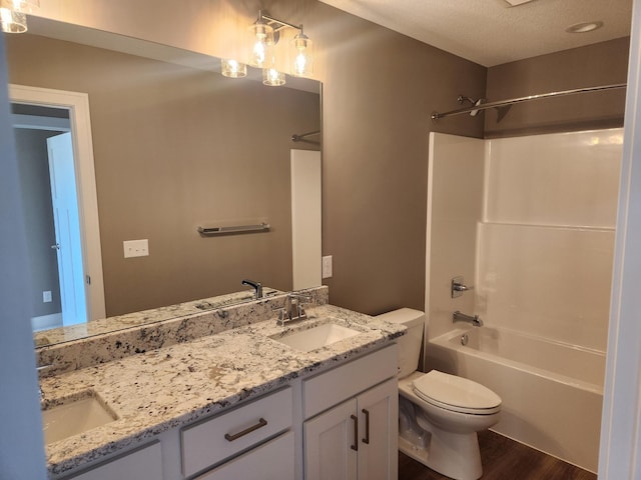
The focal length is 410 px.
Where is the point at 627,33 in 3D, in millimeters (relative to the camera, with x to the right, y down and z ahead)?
(1865, -1257, 2475)

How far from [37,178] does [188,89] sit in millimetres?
643

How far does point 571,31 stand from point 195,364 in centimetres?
280

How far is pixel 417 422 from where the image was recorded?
240 centimetres

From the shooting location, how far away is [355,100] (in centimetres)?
224

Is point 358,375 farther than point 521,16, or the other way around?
point 521,16

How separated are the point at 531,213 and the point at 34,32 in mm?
3065

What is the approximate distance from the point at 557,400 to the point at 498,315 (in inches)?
35.2

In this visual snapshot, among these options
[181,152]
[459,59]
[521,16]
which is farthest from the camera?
[459,59]

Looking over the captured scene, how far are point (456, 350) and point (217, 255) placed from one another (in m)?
1.79

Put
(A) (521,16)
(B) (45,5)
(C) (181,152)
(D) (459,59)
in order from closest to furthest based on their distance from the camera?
(B) (45,5), (C) (181,152), (A) (521,16), (D) (459,59)

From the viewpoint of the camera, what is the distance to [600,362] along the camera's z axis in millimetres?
2699

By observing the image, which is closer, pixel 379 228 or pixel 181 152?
pixel 181 152

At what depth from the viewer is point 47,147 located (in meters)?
1.37

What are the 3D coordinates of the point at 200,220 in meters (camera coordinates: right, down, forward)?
(-0.50, -0.08, 1.69)

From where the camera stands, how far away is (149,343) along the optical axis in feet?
4.97

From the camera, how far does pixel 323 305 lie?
2.15m

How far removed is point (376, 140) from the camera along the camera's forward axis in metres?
2.37

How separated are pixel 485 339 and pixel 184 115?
8.93 ft

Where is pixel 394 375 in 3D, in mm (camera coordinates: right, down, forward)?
(324, 597, 1793)

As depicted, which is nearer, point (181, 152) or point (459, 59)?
point (181, 152)

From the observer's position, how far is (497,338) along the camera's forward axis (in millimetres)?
3143

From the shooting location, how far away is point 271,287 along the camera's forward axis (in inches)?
77.2
